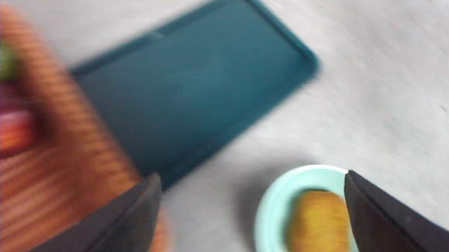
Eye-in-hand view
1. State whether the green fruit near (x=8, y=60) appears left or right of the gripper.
left
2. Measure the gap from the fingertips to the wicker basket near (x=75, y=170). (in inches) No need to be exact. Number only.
10
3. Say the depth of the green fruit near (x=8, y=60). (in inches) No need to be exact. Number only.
12
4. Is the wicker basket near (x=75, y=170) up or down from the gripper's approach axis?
down
